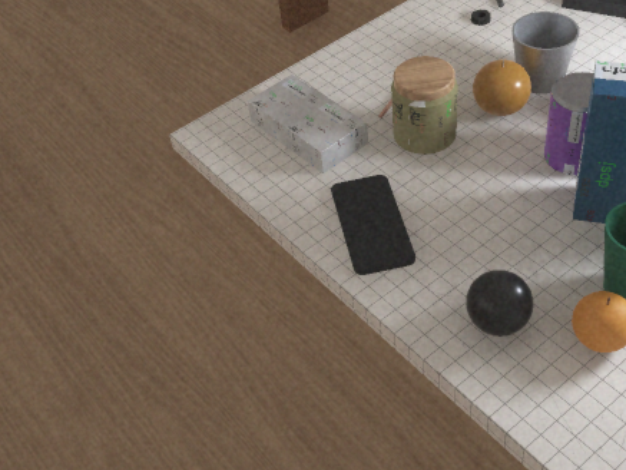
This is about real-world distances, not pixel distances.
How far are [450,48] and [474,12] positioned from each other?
8.6cm

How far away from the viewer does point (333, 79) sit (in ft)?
4.148

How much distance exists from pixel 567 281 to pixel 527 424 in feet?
0.620

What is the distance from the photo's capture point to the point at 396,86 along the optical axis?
108.5 cm

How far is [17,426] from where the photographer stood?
1787 millimetres

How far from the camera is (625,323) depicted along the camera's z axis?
0.874 metres

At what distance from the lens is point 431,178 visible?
1.108 metres

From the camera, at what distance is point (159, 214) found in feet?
7.072

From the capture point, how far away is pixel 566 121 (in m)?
1.026

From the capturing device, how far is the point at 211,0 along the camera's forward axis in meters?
2.788

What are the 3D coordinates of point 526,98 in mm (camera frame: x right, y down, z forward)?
(279, -179, 1140)

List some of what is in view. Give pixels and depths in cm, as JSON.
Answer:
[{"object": "jar", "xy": [424, 105], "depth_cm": 107.2}]

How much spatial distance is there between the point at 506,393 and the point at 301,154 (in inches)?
16.78

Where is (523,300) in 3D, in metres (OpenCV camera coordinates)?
(0.214, 0.066, 0.896)

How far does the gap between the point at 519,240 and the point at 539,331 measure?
131 millimetres
